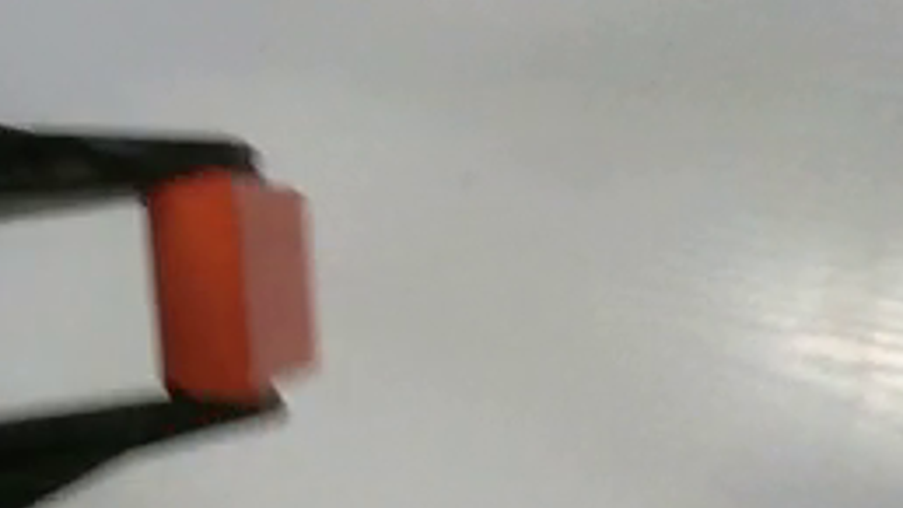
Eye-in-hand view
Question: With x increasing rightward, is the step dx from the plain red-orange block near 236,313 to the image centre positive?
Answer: Yes.

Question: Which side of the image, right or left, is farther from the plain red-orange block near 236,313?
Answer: Right.

